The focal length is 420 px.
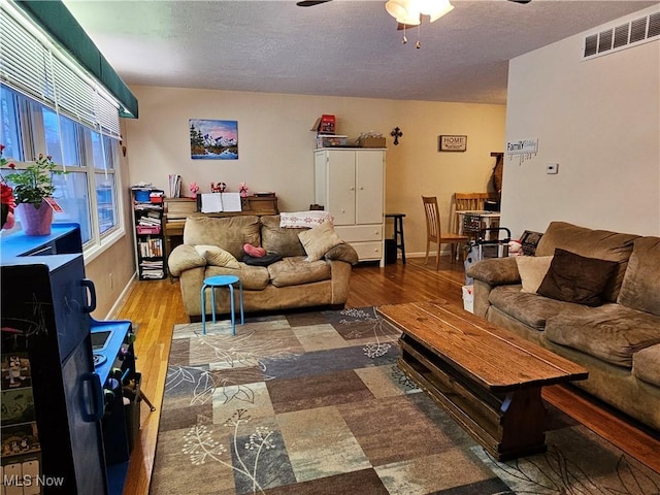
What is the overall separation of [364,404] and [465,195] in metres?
4.97

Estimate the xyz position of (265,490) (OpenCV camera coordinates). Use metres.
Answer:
(-0.26, 0.99, 1.71)

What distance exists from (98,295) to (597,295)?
12.3 ft

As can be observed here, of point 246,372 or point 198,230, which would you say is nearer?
point 246,372

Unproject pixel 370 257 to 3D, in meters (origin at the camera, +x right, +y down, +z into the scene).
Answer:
(0.58, 0.14, 5.98)

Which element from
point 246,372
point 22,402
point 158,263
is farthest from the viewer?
point 158,263

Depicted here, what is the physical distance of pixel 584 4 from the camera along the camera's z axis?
280 cm

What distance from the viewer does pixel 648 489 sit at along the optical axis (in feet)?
5.56

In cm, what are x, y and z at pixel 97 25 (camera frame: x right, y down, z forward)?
(-170, -162, 306)

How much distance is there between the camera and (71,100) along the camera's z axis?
9.00 feet

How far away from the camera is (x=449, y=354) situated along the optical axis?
204 centimetres

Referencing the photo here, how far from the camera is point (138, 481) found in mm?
1772

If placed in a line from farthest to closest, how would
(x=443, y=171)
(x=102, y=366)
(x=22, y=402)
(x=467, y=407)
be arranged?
(x=443, y=171)
(x=467, y=407)
(x=102, y=366)
(x=22, y=402)

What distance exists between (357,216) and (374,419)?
3877mm

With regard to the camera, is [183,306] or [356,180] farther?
[356,180]

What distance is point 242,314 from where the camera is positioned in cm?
361

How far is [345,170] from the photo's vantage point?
18.6ft

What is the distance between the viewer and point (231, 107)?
5.56 m

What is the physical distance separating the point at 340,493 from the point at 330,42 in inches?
127

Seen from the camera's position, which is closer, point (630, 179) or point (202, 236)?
point (630, 179)

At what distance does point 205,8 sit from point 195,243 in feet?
6.99

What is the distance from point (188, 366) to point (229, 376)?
1.14 ft

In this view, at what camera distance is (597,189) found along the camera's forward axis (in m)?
3.36
